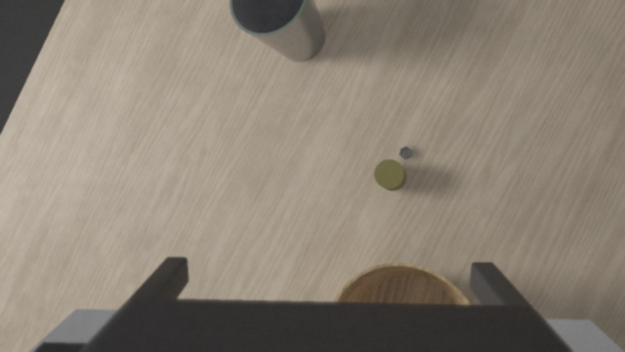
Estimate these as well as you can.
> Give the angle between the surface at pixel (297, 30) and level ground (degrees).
83
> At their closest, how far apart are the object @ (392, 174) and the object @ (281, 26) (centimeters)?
15.9
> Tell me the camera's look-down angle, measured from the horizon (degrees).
71
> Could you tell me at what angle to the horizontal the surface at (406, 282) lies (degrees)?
0
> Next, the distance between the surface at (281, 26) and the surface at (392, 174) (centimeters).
24.1
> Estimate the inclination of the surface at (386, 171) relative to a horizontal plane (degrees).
0
